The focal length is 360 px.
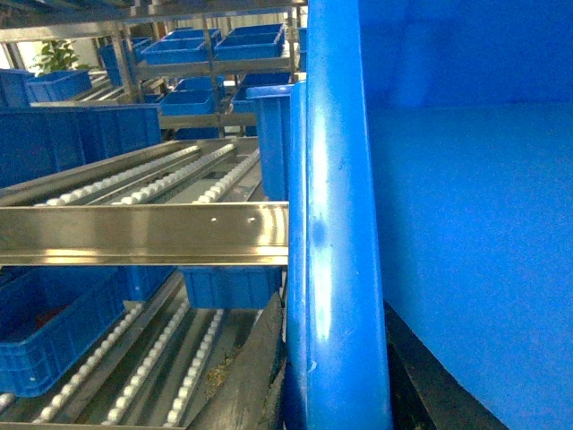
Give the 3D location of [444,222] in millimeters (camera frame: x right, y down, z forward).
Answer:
(101, 0, 244)

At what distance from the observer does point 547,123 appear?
10.51 inches

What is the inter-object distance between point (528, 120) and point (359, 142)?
246mm

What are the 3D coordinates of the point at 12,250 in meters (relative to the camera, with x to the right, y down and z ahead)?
(-0.471, 0.045, 0.598)

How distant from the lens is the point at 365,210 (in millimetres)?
82

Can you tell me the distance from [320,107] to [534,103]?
0.260 m

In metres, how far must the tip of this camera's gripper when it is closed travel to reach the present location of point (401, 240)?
0.132

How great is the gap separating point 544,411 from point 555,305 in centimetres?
6.4

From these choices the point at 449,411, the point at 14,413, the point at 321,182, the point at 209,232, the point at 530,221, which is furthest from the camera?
the point at 14,413

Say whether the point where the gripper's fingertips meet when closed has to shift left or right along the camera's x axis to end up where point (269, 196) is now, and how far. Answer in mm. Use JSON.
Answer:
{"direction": "left", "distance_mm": 50}

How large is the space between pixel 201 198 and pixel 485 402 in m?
0.614

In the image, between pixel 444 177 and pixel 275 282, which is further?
pixel 275 282

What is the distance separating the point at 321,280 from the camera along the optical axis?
0.252ft

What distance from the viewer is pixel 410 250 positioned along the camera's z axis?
0.221 m

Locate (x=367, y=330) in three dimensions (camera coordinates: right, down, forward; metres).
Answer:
(0.014, 0.021, 0.069)

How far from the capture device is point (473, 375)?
0.200m

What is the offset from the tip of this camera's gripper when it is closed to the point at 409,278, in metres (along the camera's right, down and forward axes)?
(0.059, 0.010, 0.114)

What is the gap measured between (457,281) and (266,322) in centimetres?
19.1

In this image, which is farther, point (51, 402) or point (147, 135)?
point (147, 135)

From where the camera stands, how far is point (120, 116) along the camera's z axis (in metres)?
1.164

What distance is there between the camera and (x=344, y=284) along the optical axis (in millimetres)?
75

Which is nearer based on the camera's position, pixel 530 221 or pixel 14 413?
pixel 530 221

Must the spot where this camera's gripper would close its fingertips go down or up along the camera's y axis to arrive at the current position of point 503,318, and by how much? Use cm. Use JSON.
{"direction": "down", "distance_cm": 3.7}

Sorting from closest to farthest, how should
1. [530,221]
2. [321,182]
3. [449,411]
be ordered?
[449,411] < [321,182] < [530,221]

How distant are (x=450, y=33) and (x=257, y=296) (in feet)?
3.474

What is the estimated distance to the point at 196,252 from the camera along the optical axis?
0.571 meters

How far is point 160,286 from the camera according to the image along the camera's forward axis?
1.410 meters
